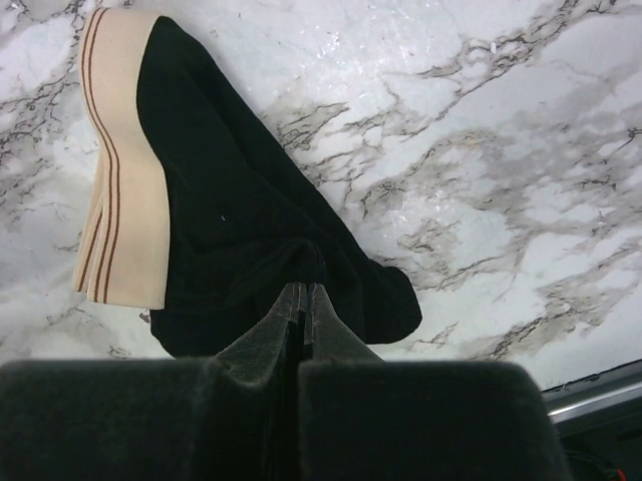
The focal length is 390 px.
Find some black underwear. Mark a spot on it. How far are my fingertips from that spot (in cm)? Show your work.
Where the fingertips would meet: pixel (308, 294), depth ≈ 14.9 cm
Black underwear: pixel (241, 220), depth ≈ 19.5 cm
Ahead = object depth − fingertip depth = 19.5 − 14.9 = 4.6 cm
Right of the fingertips ≈ -3.5 cm
Down from the fingertips ≈ -3.1 cm
Distance = √(ahead² + right² + down²) = √(4.6² + (-3.5)² + (-3.1)²) = 6.6 cm
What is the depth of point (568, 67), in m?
0.200
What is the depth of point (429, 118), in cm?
20.7
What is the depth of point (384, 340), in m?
0.221
